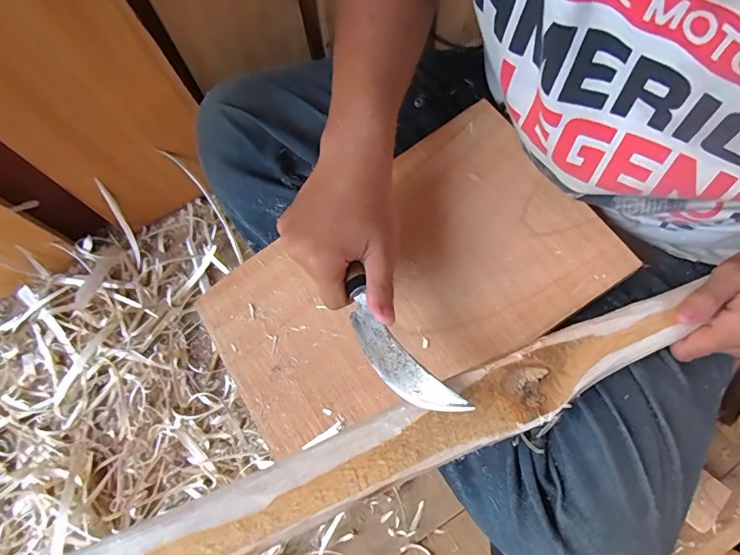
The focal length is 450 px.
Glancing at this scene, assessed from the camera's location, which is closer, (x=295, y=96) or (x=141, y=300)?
(x=295, y=96)

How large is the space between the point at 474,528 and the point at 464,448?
299mm

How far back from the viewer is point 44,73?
426mm

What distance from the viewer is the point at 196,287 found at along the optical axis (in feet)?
1.95

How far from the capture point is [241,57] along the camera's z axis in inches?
18.90

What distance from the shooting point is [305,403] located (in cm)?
37.1

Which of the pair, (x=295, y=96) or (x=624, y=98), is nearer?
(x=624, y=98)

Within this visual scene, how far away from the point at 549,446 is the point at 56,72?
51.9 centimetres

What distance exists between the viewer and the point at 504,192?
39.2cm

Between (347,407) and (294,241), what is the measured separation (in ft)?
0.46

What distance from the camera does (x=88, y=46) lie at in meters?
0.43

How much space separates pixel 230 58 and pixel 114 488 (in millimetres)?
491

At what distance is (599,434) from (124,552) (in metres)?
0.29

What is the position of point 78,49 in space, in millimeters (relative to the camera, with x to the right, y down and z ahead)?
(-253, -198, 424)

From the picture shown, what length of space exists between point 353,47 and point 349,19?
0.068 ft

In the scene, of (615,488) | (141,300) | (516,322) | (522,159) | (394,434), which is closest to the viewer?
(394,434)

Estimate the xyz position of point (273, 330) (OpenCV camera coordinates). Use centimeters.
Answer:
(-8.2, 4.6, 39.6)

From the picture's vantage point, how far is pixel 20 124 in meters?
0.45

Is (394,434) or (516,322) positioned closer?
(394,434)

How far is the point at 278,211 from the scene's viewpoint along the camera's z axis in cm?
43.8

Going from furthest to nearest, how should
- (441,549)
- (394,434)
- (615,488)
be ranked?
(441,549)
(615,488)
(394,434)

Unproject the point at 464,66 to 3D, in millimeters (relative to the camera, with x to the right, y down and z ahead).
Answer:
(100, -218, 477)

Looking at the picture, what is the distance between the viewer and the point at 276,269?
16.23 inches
